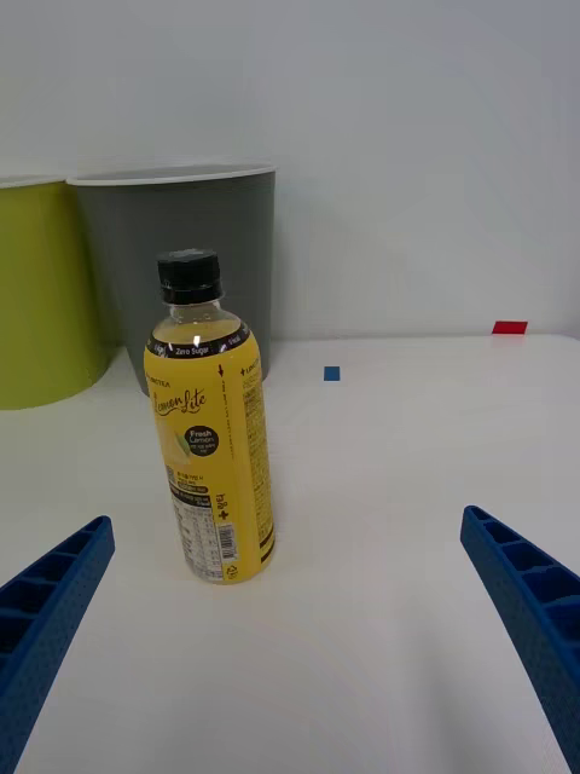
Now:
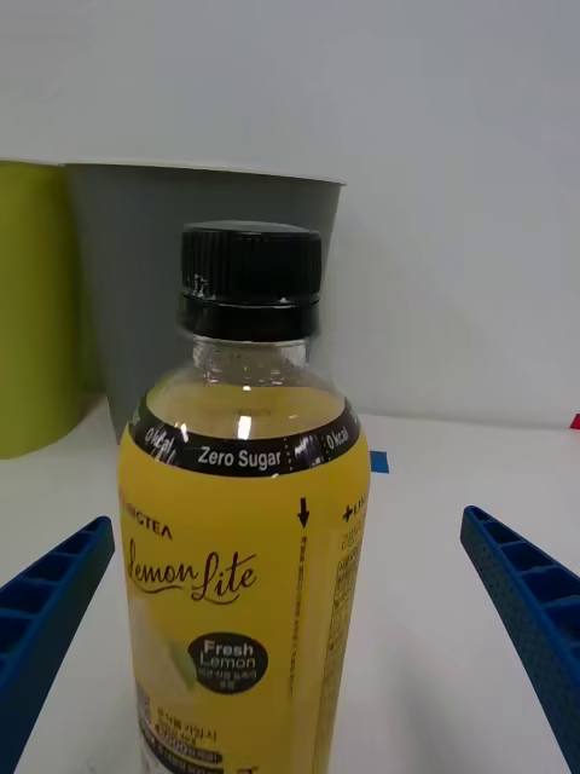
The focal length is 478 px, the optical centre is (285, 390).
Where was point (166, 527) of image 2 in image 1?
[167, 383]
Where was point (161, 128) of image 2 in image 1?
[135, 129]
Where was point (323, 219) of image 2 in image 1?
[263, 198]
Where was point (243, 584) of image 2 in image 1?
[201, 402]
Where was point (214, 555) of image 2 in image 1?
[187, 391]
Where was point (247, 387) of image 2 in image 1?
[195, 322]
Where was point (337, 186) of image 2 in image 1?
[272, 173]
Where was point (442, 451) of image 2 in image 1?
[384, 361]
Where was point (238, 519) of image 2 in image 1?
[194, 375]
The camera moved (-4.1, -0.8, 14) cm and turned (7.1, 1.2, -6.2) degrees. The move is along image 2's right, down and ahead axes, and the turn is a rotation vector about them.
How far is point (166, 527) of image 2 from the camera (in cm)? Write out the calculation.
In image 1: (167, 383)
Lens distortion: small
With the camera's turn undone = (167, 383) rotated by (-7.1, -1.2, 6.2) degrees = (154, 429)
Parallax in y = 429 - 527 = -98 px
Pixels from centre = 429 - 390 = 39 px
Depth = (focal length × move down - pixels from centre × move ahead) / parallax = (478 × (-0.8) - 39 × 14) / (-98) = (-382.4 - 546) / (-98) = -928.4 / (-98) = 9.5 cm
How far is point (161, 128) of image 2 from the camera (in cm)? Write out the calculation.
In image 1: (135, 129)
Lens distortion: small
With the camera's turn undone = (135, 129) rotated by (-7.1, -1.2, 6.2) degrees = (158, 186)
Parallax in y = 186 - 128 = 58 px
Pixels from centre = 186 - 390 = -204 px
Depth = (focal length × move down - pixels from centre × move ahead) / parallax = (478 × (-0.8) - (-204) × 14) / 58 = (-382.4 - (-2856)) / 58 = 2473.6 / 58 = 42.6 cm
